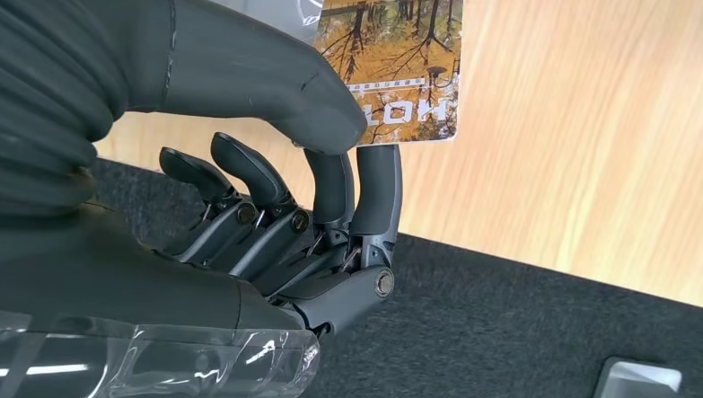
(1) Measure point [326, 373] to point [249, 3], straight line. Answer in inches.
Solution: 38.1
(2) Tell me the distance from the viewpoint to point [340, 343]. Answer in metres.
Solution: 0.989
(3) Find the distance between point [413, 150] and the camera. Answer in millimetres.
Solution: 258
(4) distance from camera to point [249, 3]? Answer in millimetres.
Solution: 206
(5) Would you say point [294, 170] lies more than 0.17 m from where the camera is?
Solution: Yes
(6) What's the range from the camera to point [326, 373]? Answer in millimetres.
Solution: 998
